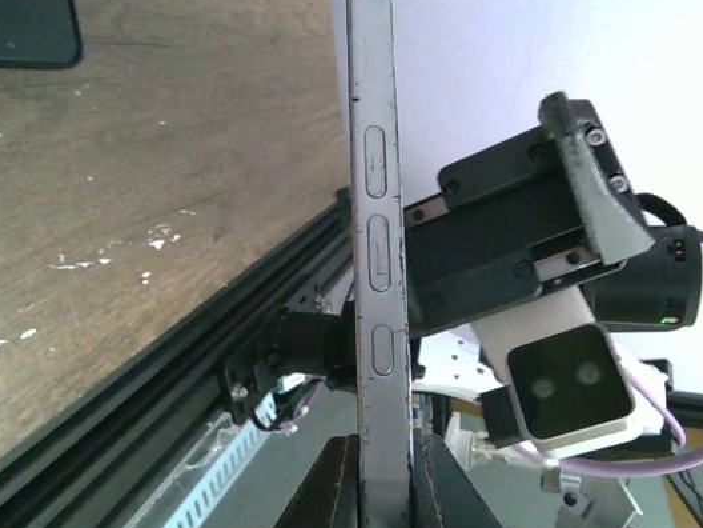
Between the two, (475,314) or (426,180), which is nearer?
(475,314)

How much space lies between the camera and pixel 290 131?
22.36 inches

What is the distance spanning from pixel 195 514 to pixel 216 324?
6.12 inches

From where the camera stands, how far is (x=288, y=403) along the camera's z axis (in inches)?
22.68

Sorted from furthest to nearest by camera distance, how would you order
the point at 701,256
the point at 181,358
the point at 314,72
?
the point at 314,72 → the point at 181,358 → the point at 701,256

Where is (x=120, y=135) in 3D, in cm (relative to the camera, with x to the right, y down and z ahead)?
(-15.0, -8.3, 34.8)

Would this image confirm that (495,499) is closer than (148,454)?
No

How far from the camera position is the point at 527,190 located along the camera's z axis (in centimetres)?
22.2

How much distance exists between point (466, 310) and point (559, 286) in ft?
0.13

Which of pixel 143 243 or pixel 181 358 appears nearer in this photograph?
pixel 143 243

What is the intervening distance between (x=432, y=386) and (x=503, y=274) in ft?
0.92

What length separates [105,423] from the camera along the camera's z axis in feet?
1.14

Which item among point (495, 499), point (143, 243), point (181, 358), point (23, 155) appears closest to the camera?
point (23, 155)

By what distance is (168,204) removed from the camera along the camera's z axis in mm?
394

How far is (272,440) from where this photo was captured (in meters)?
0.55

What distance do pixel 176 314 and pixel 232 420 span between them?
0.410ft

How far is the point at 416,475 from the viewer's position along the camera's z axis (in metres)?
0.08

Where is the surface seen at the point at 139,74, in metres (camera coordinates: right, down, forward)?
(-0.143, -0.128, 0.361)

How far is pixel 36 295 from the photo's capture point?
0.972 feet

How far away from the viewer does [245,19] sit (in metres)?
0.48

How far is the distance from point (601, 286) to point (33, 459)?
330 millimetres

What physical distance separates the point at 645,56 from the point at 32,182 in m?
0.64

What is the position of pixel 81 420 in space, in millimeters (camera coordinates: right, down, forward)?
(-167, 97, 330)
